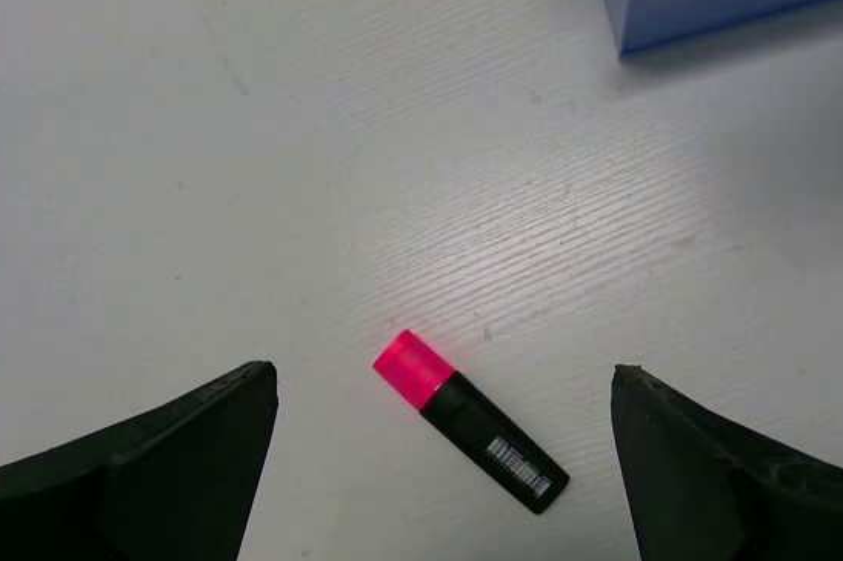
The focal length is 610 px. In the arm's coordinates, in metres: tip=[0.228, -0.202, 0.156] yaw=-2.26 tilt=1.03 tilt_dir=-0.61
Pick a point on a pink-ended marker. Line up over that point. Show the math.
Pink-ended marker: at (469, 420)
Spot straight below the gripper: (492, 388)
Gap right in the picture ≈ -0.009 m
Gap up in the picture ≈ -0.015 m
Picture right, in the arm's axes = (cos(yaw), sin(yaw)) = (cos(-2.26), sin(-2.26)) = (-0.636, -0.772)
Picture up, in the arm's axes = (-sin(yaw), cos(yaw)) = (0.772, -0.636)
Move = gap right × picture right + gap up × picture up = -0.009 × (-0.636, -0.772) + (-0.015) × (0.772, -0.636) = (-0.006, 0.016) m
Target = tip + move = (0.228, -0.202) + (-0.006, 0.016) = (0.222, -0.186) m
Length of the move = √((-0.006)² + 0.016²) = 0.017 m
Already lined up (within 0.02 m)? 0.017 < 0.02, so yes
